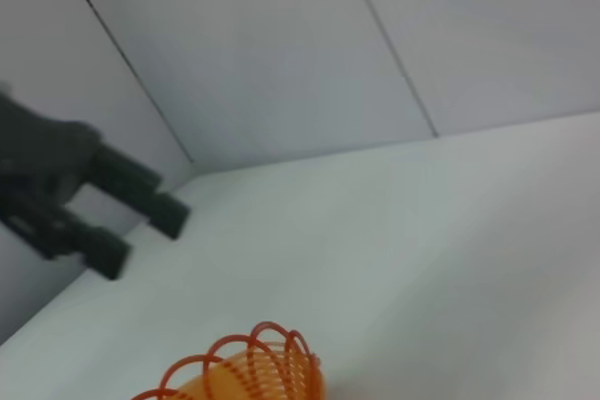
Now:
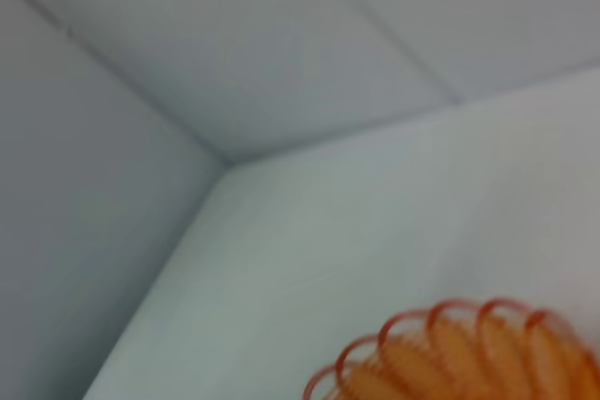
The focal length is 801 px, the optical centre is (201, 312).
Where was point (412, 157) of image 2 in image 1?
[381, 171]
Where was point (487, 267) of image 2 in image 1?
[431, 257]
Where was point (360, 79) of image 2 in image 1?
[353, 88]
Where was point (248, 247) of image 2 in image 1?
[204, 233]
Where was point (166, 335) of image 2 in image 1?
[99, 299]
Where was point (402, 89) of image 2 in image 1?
[389, 106]
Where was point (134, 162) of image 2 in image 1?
[114, 137]
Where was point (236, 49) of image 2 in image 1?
[245, 36]
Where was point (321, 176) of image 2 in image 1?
[291, 181]
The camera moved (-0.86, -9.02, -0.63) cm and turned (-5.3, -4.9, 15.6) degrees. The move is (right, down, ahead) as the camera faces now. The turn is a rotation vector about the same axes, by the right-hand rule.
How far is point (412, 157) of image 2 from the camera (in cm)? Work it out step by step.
Match in image 1: (381, 171)
Lens distortion: small
With the camera's turn undone = (381, 171) rotated by (5.3, 4.9, -15.6) degrees = (402, 35)
Shift in y = 35 - 157 = -122 px
Pixels from centre = 35 - 312 = -277 px
Depth = (focal length * move down - pixels from centre * move ahead) / shift = (801 * (-9.02) - (-277) * (-0.63)) / (-122) = (-7225.02 - 174.51) / (-122) = -7399.53 / (-122) = 60.7 cm
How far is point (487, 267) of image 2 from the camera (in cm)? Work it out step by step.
Match in image 1: (431, 257)
Lens distortion: small
With the camera's turn undone = (431, 257) rotated by (5.3, 4.9, -15.6) degrees = (475, 108)
Shift in y = 108 - 267 = -159 px
Pixels from centre = 108 - 312 = -204 px
Depth = (focal length * move down - pixels from centre * move ahead) / shift = (801 * (-9.02) - (-204) * (-0.63)) / (-159) = (-7225.02 - 128.52) / (-159) = -7353.54 / (-159) = 46.2 cm
